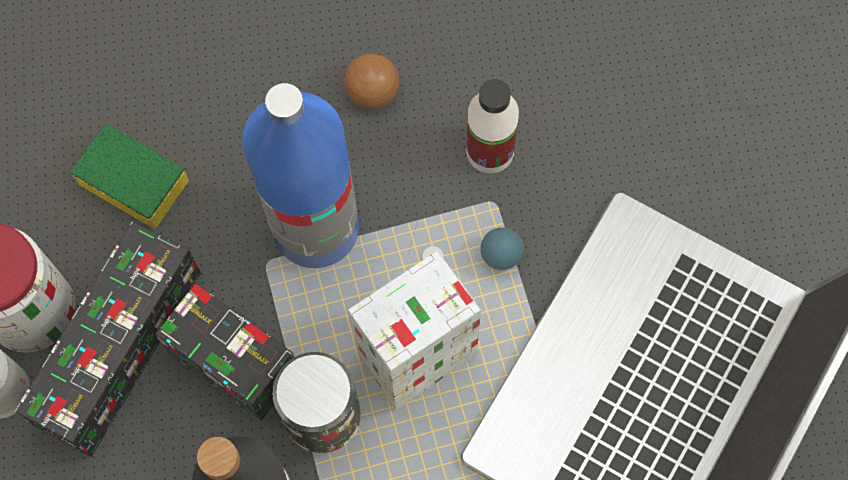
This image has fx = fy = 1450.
### Please estimate how far the bottle seen at column 492, row 127 lies from the box seen at column 109, row 339. Report lengths in feet.
The Euclidean distance from the bottle seen at column 492, row 127 to the box seen at column 109, row 339 measures 1.4 ft.

### How far into the scene is the box seen at column 109, row 339, counting from the camera in feet?
Seen from the camera, the box seen at column 109, row 339 lies at a depth of 4.5 ft.

### What's the distance to the can seen at column 317, row 402 from the camera position in feet?
The can seen at column 317, row 402 lies at roughly 4.3 ft from the camera.

### Tell me the distance between the sponge seen at column 130, row 175 and the can seen at column 317, row 402. Report lengths in feet.
The distance separating the sponge seen at column 130, row 175 and the can seen at column 317, row 402 is roughly 1.1 ft.

### From the camera, how far is the spot at pixel column 143, row 385 in feet?
The spot at pixel column 143, row 385 sits 4.7 ft from the camera.

### What's the distance from my viewpoint to the sponge seen at column 130, row 175 in feet?
The sponge seen at column 130, row 175 has a depth from the camera of 4.8 ft.

